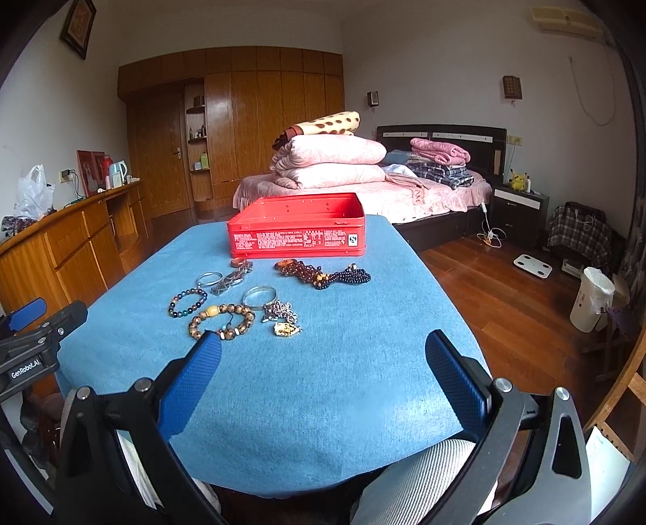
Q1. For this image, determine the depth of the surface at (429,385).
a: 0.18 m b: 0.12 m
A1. a

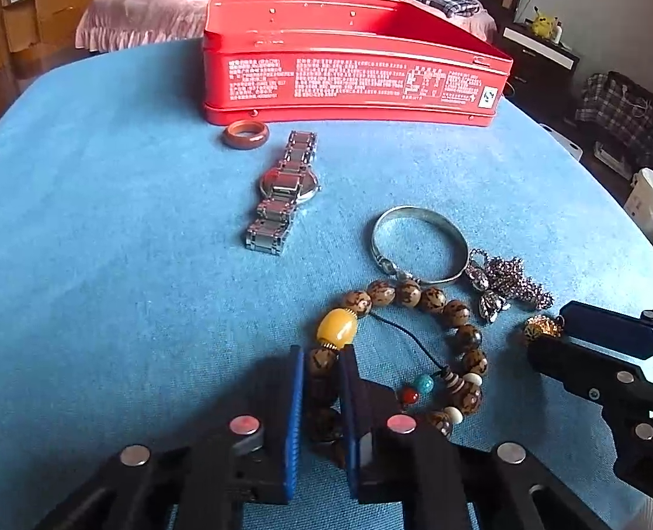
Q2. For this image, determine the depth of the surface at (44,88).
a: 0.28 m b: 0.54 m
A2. a

